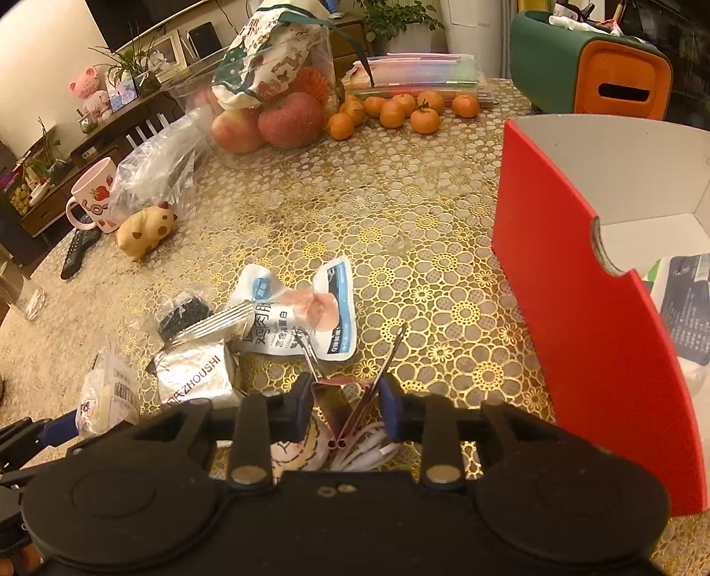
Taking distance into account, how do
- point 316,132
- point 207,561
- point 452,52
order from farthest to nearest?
point 452,52 → point 316,132 → point 207,561

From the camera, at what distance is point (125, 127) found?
51.79 inches

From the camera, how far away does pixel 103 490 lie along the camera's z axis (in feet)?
0.133

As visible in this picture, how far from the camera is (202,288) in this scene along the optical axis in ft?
0.937

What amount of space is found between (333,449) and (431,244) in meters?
0.174

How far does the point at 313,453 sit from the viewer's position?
0.137 metres

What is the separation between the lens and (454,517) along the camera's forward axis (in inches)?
1.77

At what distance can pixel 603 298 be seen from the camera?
105 mm

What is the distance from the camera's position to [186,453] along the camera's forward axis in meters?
0.060

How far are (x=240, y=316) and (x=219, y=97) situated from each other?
0.278 meters

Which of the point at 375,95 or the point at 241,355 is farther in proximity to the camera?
the point at 375,95

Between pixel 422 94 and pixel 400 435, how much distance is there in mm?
412

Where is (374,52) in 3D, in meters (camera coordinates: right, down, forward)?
(0.118, -1.140, 1.180)

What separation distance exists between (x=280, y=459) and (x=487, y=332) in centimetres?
14.8

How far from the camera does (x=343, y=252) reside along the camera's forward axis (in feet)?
0.882

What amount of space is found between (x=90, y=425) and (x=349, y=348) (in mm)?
169

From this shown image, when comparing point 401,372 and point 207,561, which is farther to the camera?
point 401,372

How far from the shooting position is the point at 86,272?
1.230 ft

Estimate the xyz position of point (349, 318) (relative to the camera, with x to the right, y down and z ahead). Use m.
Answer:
(0.000, 0.010, 0.208)

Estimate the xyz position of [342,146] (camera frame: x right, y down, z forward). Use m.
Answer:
(-0.007, -0.188, 0.366)

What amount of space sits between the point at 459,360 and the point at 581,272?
0.098 meters

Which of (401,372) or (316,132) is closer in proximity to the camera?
(401,372)

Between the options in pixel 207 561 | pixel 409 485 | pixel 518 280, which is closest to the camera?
pixel 207 561
